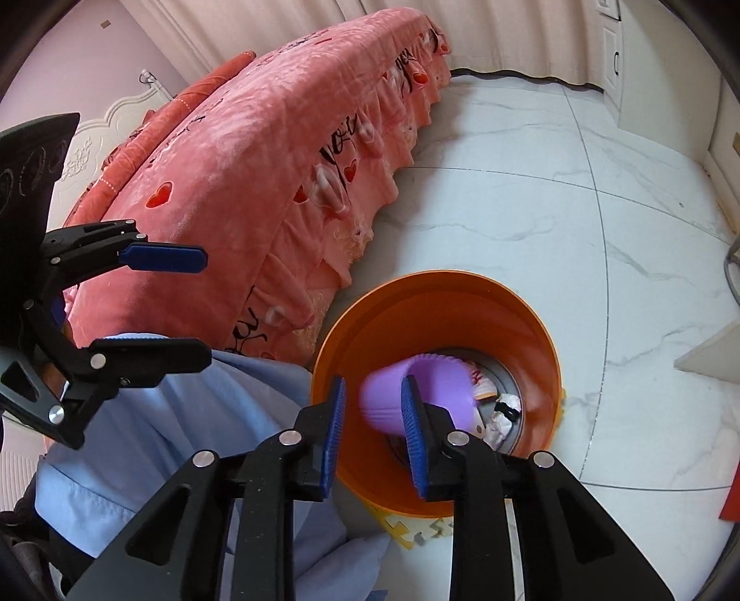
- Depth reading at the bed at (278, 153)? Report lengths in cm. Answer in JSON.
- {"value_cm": 38.0}
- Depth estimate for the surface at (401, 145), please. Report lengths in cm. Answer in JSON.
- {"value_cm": 70.7}
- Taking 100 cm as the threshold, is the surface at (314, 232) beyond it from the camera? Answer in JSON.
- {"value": false}
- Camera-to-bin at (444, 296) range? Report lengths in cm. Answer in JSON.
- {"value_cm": 29.5}
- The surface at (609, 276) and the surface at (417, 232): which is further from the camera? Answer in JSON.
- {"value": "surface at (417, 232)"}
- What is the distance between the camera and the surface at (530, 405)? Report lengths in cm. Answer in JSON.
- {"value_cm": 36.0}
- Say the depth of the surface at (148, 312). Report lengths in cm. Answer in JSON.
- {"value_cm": 26.7}
